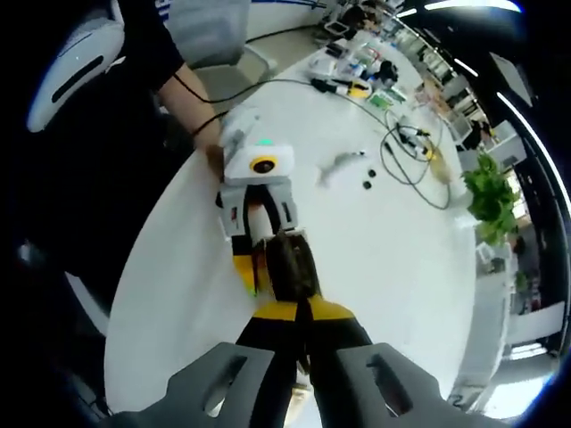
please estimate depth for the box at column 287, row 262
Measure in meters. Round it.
0.13
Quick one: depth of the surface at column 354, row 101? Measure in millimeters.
556
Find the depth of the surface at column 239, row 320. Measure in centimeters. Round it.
24
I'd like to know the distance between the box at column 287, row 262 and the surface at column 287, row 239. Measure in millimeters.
17
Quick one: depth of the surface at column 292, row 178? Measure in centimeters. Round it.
35
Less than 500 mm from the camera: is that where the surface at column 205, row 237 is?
Yes
